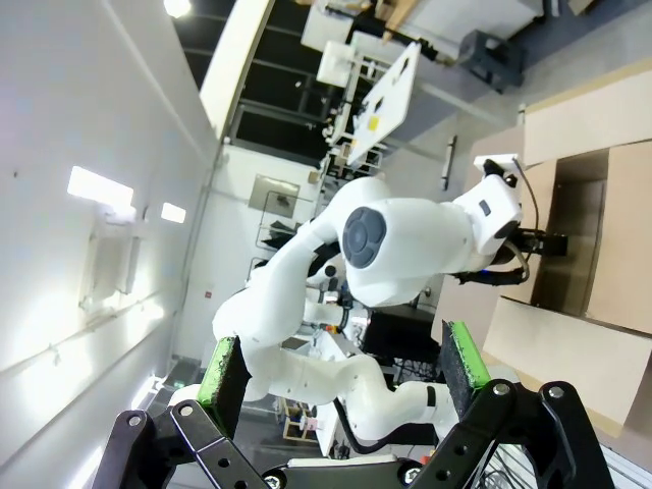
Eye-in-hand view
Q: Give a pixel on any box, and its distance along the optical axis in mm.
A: (611, 264), 374 millimetres
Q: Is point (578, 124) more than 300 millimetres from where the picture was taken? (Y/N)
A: Y
